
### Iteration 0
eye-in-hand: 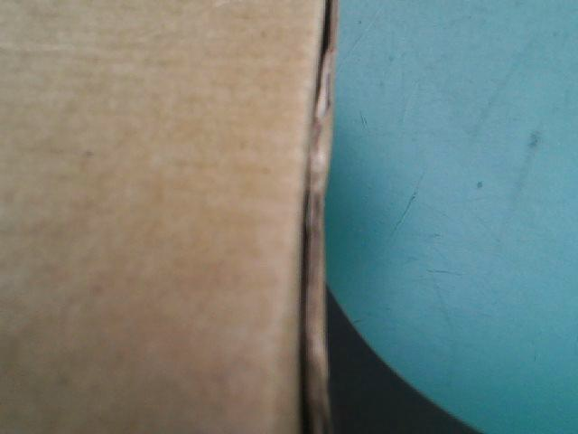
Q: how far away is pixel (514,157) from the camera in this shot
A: That's 0.251 metres.

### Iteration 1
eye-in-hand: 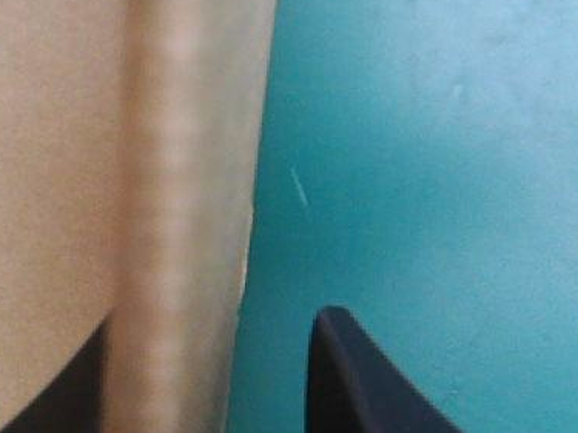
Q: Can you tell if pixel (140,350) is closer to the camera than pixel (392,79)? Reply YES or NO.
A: YES
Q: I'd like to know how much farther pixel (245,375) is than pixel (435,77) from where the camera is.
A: I'd say 0.022 metres.

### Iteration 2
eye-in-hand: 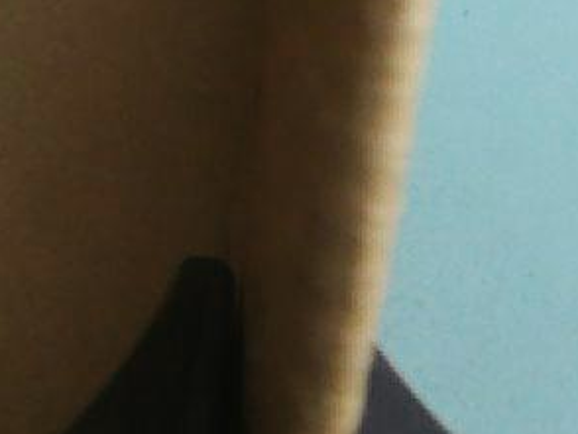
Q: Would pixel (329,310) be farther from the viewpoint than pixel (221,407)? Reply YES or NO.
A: NO
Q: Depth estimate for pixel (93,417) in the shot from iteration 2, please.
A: I'd say 0.086 metres.
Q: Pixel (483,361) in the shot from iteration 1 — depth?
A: Depth: 0.164 metres.
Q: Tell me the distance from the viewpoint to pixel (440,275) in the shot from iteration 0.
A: I'd say 0.261 metres.
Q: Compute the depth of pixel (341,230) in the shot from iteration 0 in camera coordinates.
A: I'd say 0.266 metres.
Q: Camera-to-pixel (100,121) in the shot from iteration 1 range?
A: The depth is 0.146 metres.
